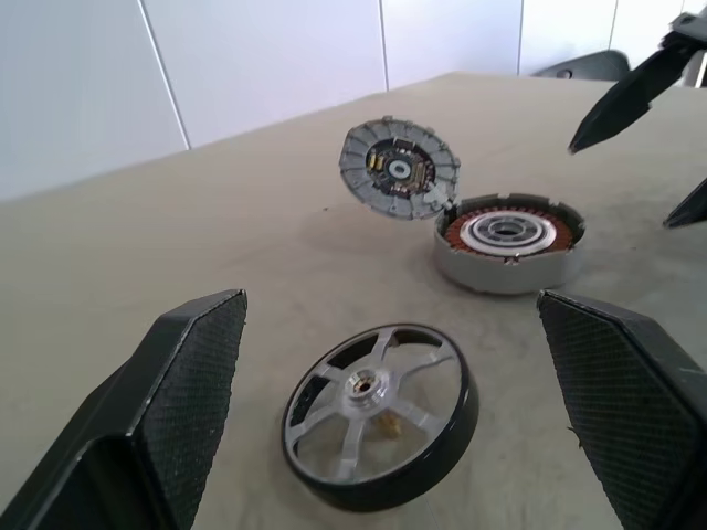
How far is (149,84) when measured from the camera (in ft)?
1.95

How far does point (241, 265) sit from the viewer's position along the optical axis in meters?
0.33

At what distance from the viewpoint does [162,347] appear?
6.9 centimetres

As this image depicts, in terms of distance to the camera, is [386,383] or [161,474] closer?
[161,474]

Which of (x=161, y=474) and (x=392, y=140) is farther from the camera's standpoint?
(x=392, y=140)

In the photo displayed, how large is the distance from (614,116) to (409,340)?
18.8 centimetres

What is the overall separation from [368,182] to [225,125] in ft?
1.50

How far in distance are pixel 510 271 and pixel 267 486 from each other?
16.7 cm

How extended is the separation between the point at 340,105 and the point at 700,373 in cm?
76.9

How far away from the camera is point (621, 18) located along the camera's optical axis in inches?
43.91

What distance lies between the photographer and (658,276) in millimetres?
252

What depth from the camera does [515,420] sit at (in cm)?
18.1

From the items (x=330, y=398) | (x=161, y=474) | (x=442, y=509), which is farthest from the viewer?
(x=330, y=398)

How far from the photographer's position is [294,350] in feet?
0.78

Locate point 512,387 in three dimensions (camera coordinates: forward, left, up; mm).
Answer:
(195, -71, -53)

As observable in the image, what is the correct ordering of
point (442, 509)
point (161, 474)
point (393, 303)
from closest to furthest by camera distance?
point (161, 474) → point (442, 509) → point (393, 303)

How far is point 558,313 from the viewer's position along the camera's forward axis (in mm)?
90

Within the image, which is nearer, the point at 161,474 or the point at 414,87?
the point at 161,474

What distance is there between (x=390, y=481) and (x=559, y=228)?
0.20 meters

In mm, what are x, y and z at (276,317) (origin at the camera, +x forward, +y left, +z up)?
(267, 48, -29)

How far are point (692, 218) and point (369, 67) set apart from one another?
2.260 feet

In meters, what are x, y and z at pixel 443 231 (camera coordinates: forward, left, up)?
(0.295, -0.061, 0.027)

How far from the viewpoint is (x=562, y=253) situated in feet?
0.79
